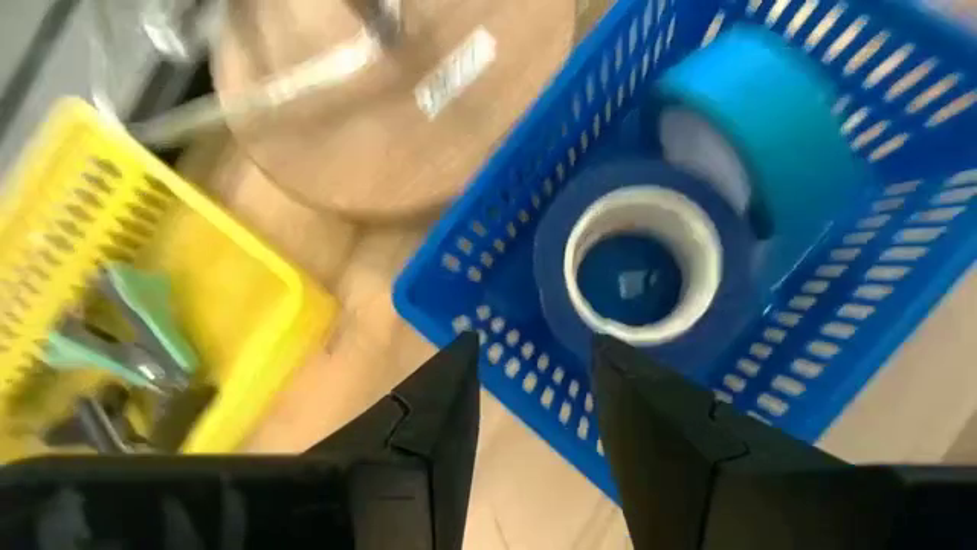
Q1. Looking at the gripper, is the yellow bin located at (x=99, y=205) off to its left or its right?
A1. Relative to my fingers, the yellow bin located at (x=99, y=205) is on my left.

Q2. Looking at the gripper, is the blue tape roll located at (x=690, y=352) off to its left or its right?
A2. Relative to my fingers, the blue tape roll located at (x=690, y=352) is on my right.

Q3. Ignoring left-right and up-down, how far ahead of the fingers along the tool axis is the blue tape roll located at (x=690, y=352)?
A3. Along the gripper's pointing direction, the blue tape roll located at (x=690, y=352) lies ahead of the fingertips by 1.5 in.

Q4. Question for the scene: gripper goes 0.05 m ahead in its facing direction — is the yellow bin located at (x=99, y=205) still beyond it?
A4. yep

